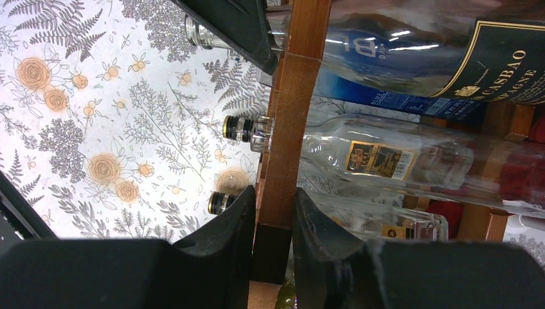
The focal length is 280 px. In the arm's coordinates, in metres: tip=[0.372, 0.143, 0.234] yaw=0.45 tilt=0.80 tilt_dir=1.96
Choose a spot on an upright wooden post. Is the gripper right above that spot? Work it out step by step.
Upright wooden post: at (283, 161)
Going straight down, the gripper lands at: (273, 191)
Error right in the image ~ 0.003 m
Error up in the image ~ 0.018 m
Image right, in the arm's axes = (cos(yaw), sin(yaw)) = (cos(0.45), sin(0.45)) = (0.900, 0.435)
Image up, in the arm's axes = (-sin(yaw), cos(yaw)) = (-0.435, 0.900)
Move = error right * image right + error up * image up = 0.003 * (0.900, 0.435) + 0.018 * (-0.435, 0.900) = (-0.005, 0.018) m
Target = tip + move = (0.372, 0.143) + (-0.005, 0.018) = (0.367, 0.161) m
Length of the move = sqrt((-0.005)**2 + 0.018**2) = 0.019 m
Lined up (within 0.02 m)? 0.019 < 0.02, so yes
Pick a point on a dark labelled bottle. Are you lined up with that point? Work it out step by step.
Dark labelled bottle: at (450, 51)
Going straight down, the gripper lands at: (273, 191)
Error right in the image ~ 0.118 m
Error up in the image ~ 0.084 m
Image right, in the arm's axes = (cos(yaw), sin(yaw)) = (cos(0.45), sin(0.45)) = (0.900, 0.435)
Image up, in the arm's axes = (-sin(yaw), cos(yaw)) = (-0.435, 0.900)
Move = error right * image right + error up * image up = 0.118 * (0.900, 0.435) + 0.084 * (-0.435, 0.900) = (0.070, 0.127) m
Target = tip + move = (0.372, 0.143) + (0.070, 0.127) = (0.442, 0.270) m
Length of the move = sqrt(0.070**2 + 0.127**2) = 0.145 m
Lined up (within 0.02 m)? 0.145 >= 0.02, so no
